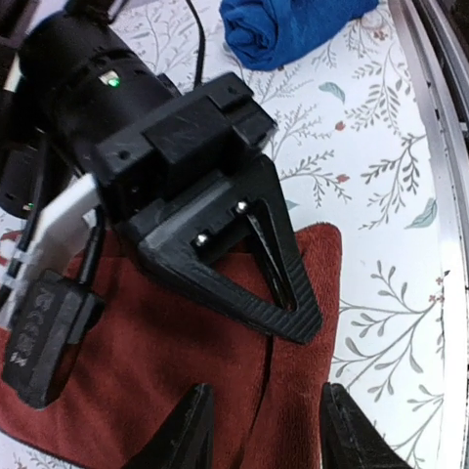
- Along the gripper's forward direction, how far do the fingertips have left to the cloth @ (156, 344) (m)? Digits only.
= 0.06
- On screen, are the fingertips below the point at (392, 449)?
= no
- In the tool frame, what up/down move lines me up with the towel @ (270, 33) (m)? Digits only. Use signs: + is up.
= 0.13
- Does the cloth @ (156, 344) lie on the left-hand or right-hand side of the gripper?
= left
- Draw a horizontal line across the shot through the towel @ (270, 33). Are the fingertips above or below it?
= below
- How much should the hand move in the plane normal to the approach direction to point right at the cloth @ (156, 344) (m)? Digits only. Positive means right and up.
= [-0.06, -0.04]
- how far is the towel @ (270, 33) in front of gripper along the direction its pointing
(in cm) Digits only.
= 21
